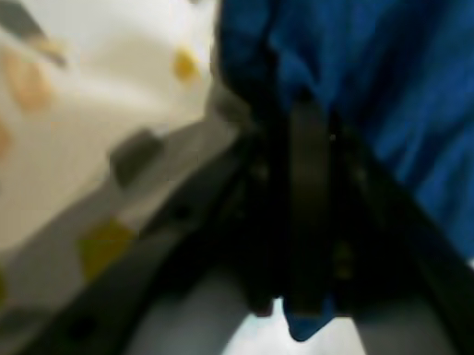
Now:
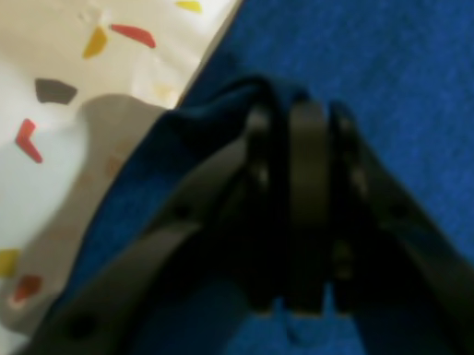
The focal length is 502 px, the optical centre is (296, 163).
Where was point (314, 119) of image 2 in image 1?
on the gripper
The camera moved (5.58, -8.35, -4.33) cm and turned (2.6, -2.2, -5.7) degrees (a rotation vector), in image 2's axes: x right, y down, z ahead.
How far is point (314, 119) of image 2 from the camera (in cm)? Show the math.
Match in image 1: it moves with the camera, so can't triangulate
Depth ≈ 10.6 cm
